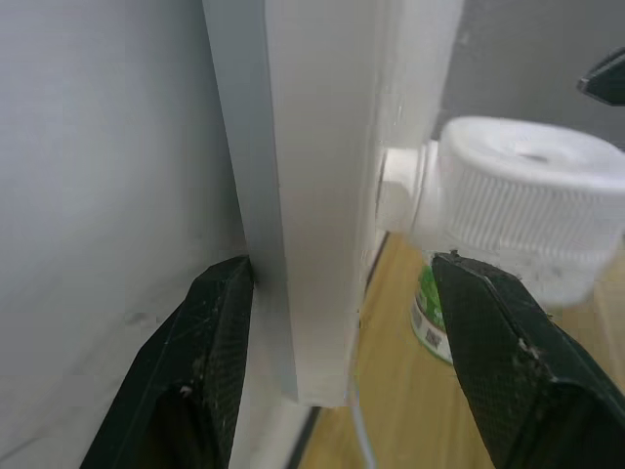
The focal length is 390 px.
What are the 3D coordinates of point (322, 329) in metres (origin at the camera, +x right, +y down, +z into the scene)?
(0.003, 0.027, 0.107)

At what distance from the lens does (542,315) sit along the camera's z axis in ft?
0.219

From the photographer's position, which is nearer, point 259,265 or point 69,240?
point 69,240

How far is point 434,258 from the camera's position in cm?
9.4

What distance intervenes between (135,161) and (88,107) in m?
0.013

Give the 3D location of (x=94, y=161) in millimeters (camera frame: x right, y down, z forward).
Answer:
(-37, -12, 66)

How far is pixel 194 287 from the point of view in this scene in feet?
0.243

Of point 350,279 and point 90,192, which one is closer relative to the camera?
point 90,192

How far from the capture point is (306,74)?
2.58 inches

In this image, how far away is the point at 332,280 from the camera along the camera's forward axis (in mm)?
95

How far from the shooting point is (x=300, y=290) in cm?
9.7

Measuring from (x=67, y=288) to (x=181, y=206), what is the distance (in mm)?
29

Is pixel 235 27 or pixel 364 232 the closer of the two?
pixel 235 27

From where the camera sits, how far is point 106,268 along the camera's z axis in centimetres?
7.5

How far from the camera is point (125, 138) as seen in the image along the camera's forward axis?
70 millimetres

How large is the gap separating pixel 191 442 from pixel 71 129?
0.054 metres

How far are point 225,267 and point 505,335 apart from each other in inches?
2.22

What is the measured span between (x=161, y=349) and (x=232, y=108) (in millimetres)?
44

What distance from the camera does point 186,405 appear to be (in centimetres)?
5.9

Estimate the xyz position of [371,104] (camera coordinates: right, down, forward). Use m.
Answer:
(0.011, -0.022, 0.066)
